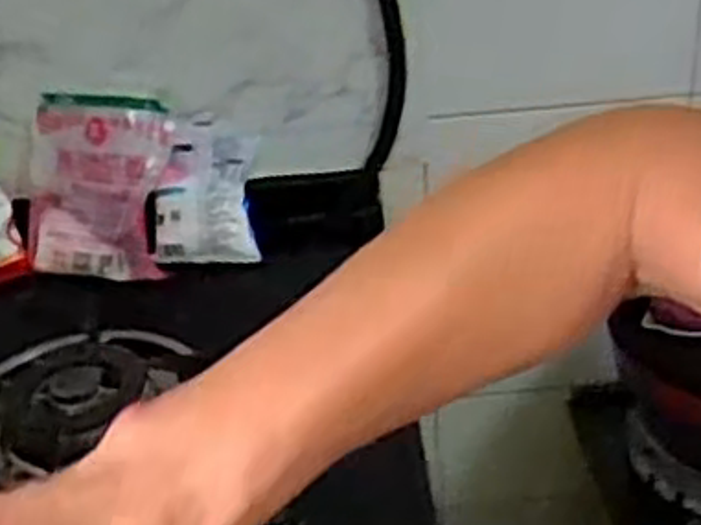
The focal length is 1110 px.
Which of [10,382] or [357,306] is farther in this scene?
[10,382]

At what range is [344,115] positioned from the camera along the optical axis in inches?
53.63

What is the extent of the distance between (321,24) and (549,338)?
37.72 inches

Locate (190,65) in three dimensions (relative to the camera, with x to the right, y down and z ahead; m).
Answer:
(-0.186, -0.230, 1.313)

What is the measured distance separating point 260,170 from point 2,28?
1.105 ft

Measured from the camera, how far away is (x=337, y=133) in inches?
53.73

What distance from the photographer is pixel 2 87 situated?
4.438ft

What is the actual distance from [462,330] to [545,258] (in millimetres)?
40

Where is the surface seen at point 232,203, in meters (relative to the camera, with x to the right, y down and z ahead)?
(-0.140, -0.070, 1.336)

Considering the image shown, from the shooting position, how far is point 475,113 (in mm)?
1365

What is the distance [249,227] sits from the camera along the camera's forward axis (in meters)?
1.331

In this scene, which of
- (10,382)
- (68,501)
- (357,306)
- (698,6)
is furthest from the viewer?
(698,6)

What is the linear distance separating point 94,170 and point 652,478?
2.467ft

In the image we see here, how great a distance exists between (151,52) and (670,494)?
31.32 inches

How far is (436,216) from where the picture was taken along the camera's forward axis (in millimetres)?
402

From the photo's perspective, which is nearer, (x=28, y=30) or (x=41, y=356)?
(x=41, y=356)

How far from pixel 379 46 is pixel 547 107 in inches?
8.75

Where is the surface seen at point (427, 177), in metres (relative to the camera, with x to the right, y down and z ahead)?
(0.096, -0.105, 1.378)

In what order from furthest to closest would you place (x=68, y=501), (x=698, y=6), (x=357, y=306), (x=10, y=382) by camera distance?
(x=698, y=6) > (x=10, y=382) > (x=357, y=306) > (x=68, y=501)

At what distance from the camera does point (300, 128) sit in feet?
4.478

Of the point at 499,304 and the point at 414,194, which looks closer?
the point at 499,304

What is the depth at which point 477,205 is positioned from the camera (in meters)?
0.402

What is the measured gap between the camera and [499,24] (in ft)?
4.285
